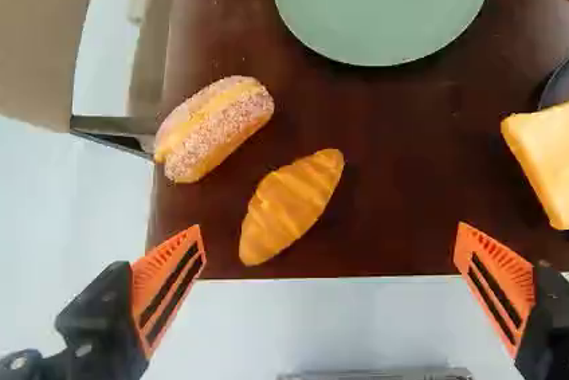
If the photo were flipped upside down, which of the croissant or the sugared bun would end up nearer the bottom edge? The sugared bun.
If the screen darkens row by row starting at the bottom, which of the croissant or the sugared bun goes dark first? The croissant.
